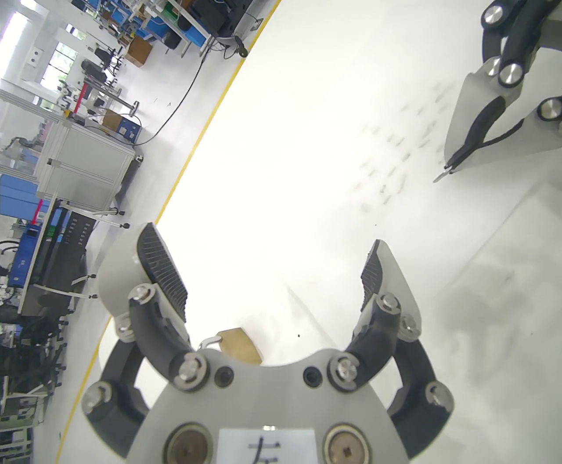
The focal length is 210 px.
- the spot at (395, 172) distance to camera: 18.0 cm
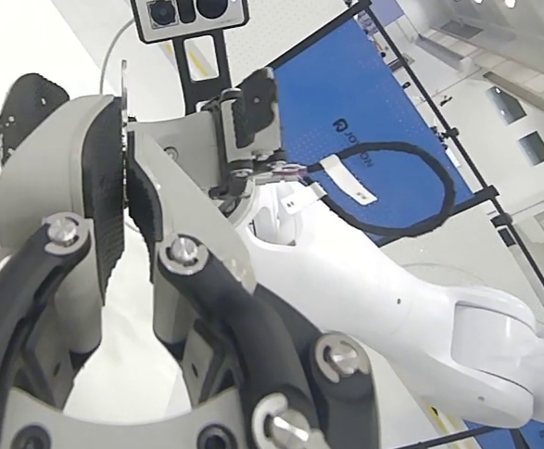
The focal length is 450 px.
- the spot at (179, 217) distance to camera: 10.2 cm
